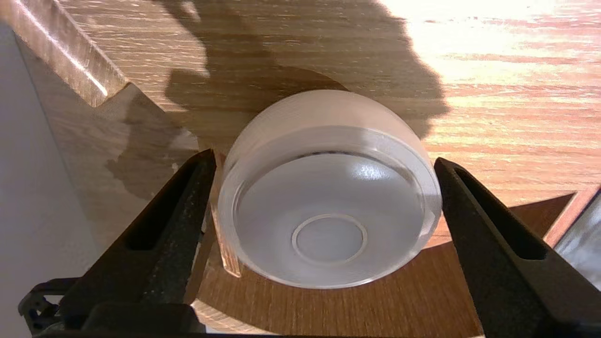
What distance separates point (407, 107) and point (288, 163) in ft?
0.26

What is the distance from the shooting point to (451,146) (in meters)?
0.15

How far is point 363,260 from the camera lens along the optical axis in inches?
4.77

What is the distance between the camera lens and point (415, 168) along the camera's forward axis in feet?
0.33

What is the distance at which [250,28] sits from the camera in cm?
12.6

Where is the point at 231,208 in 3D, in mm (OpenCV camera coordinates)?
(-24, 12, 107)

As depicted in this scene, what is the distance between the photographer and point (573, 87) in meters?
0.14

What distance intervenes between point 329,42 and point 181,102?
0.07m

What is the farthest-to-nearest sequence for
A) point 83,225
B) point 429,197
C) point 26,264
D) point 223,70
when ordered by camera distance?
point 83,225, point 26,264, point 223,70, point 429,197

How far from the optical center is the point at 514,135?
15.1cm

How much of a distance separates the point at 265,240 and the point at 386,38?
0.313ft

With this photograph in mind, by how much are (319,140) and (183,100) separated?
83 mm

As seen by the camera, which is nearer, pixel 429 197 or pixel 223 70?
pixel 429 197

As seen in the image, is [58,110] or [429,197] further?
[58,110]

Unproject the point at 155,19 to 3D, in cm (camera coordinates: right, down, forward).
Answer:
(-6.1, -6.5, 12.8)

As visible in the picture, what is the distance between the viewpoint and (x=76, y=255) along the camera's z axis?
95.8 cm

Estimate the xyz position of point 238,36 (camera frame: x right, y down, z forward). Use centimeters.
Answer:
(-2.6, -5.7, 12.8)

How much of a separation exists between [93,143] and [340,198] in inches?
37.29

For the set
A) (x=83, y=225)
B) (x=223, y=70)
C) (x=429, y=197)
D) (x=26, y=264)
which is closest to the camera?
(x=429, y=197)

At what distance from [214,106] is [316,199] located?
0.243ft

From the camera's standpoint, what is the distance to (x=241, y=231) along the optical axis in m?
0.11

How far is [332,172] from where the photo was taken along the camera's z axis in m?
0.10

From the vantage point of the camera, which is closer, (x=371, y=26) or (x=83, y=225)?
(x=371, y=26)
